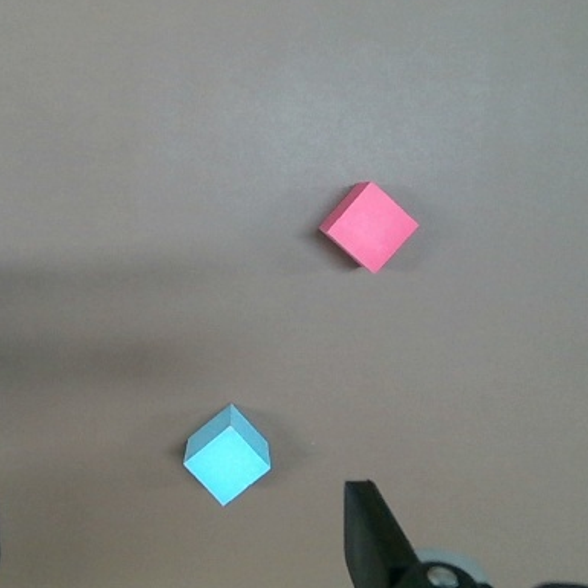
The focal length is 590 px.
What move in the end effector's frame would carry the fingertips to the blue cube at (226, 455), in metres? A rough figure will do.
Right by 0.03 metres; down by 0.16 metres; forward by 0.38 metres.
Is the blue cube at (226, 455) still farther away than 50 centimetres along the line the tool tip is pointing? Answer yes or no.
No.
